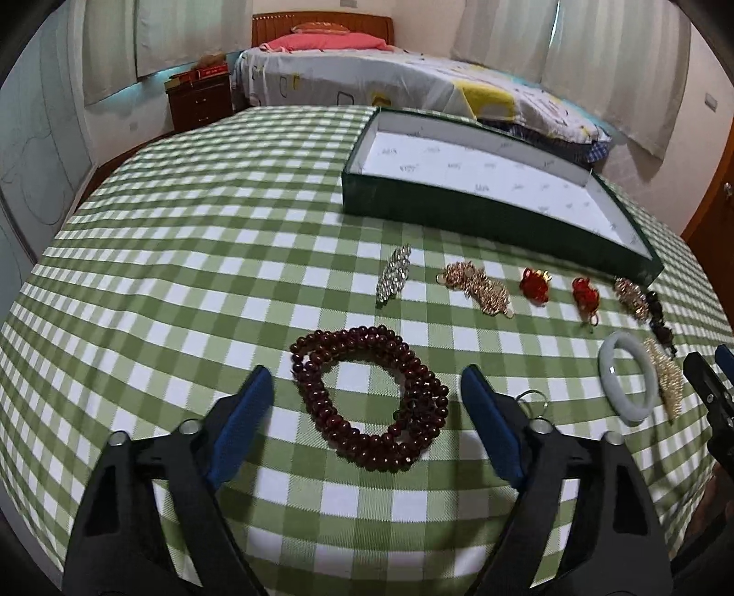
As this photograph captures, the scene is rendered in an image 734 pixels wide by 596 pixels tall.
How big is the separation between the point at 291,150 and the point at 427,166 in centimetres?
15.1

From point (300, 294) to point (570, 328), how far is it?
0.575ft

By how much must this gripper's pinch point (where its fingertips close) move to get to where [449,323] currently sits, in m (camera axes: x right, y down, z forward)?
(0.046, -0.019, 0.020)

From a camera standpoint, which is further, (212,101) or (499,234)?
(212,101)

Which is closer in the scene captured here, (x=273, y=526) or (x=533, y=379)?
(x=273, y=526)

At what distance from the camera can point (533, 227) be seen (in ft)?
0.592

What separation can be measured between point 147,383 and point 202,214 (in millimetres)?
145

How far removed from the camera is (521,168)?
0.306 metres

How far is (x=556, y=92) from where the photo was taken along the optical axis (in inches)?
43.25

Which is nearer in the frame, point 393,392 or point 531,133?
point 393,392

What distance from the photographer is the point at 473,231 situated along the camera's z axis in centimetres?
19.7

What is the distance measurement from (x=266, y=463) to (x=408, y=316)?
102mm

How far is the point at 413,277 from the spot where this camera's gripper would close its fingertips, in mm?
67

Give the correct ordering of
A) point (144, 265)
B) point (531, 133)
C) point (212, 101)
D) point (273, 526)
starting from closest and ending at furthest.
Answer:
point (273, 526) → point (144, 265) → point (531, 133) → point (212, 101)

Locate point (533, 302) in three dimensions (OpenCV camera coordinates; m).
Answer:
(0.110, 0.005, 0.165)

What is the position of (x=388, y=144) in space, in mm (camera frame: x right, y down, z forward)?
(25, -177, 297)

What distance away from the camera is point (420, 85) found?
499 millimetres

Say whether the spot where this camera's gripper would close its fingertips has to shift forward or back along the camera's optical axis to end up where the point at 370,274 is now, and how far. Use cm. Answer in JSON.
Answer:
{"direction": "forward", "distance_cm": 3.8}

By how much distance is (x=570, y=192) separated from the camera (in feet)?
0.960

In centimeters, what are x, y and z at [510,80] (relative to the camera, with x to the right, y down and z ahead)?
(83.8, -126.2, 113.8)

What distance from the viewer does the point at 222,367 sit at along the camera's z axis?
124mm

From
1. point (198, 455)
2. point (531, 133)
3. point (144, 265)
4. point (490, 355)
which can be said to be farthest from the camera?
point (531, 133)

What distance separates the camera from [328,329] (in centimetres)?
14.3

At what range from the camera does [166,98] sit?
133.7 centimetres

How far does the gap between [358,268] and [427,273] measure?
0.141ft

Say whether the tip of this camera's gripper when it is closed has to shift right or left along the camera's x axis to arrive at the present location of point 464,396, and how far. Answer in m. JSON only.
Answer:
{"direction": "right", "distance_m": 0.040}

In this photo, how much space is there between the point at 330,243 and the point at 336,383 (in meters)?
0.095
